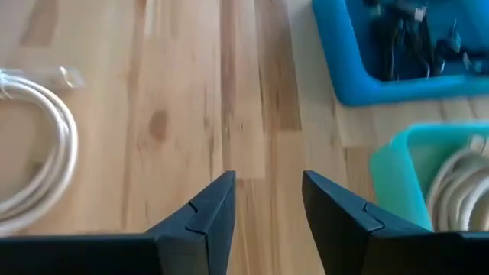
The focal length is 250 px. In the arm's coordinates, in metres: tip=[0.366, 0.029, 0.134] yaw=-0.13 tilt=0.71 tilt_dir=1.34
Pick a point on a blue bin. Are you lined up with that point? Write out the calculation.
Blue bin: pixel (341, 14)
Where the gripper would land, going straight down: (248, 206)
Offset right in the image ≈ 0.090 m
Offset up in the image ≈ 0.185 m
Image right, in the arm's axes = (cos(yaw), sin(yaw)) = (cos(-0.13), sin(-0.13)) = (0.992, -0.130)
Image up, in the arm's axes = (-sin(yaw), cos(yaw)) = (0.130, 0.992)
Move = offset right × image right + offset up × image up = 0.090 × (0.992, -0.130) + 0.185 × (0.130, 0.992) = (0.113, 0.172) m
Goal = tip + move = (0.366, 0.029) + (0.113, 0.172) = (0.479, 0.201) m
Length of the move = √(0.113² + 0.172²) = 0.206 m
Lined up (within 0.02 m)? 0.206 ≥ 0.02, so no
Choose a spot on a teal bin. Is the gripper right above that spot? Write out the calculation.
Teal bin: pixel (406, 163)
Where the gripper would land, going straight down: (248, 206)
Offset right in the image ≈ 0.130 m
Offset up in the image ≈ 0.032 m
Image right, in the arm's axes = (cos(yaw), sin(yaw)) = (cos(-0.13), sin(-0.13)) = (0.992, -0.130)
Image up, in the arm's axes = (-sin(yaw), cos(yaw)) = (0.130, 0.992)
Move = offset right × image right + offset up × image up = 0.130 × (0.992, -0.130) + 0.032 × (0.130, 0.992) = (0.133, 0.015) m
Goal = tip + move = (0.366, 0.029) + (0.133, 0.015) = (0.499, 0.044) m
Length of the move = √(0.133² + 0.015²) = 0.134 m
Lined up (within 0.02 m)? 0.134 ≥ 0.02, so no
